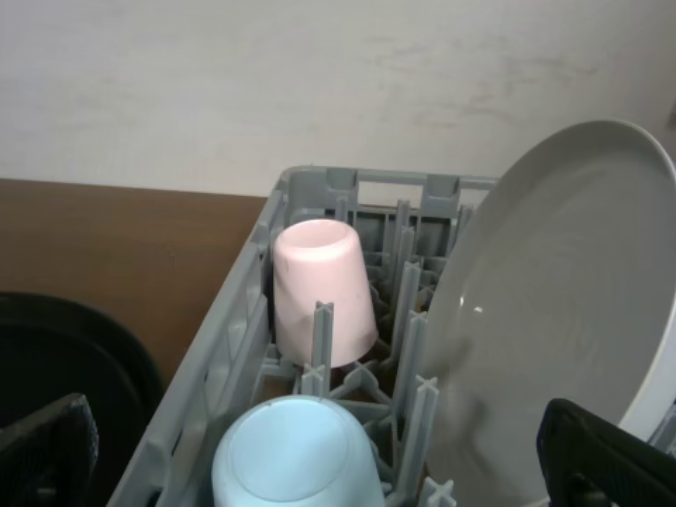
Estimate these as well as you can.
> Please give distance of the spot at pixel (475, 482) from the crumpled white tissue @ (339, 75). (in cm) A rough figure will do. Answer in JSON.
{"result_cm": null}
> Point to a plate, then give the depth in cm. Answer in JSON.
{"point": [582, 282], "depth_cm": 21}
> In this picture, how far from the camera is the spot at pixel (499, 230) in cm? A rough figure will do. Answer in JSON.
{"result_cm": 29}
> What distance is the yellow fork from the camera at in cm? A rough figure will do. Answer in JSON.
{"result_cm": null}
> Give the pixel coordinates of a blue cup. Answer in JSON.
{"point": [286, 451]}
> Does this frame include the pink cup? Answer in JSON.
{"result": true}
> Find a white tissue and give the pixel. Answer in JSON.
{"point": null}
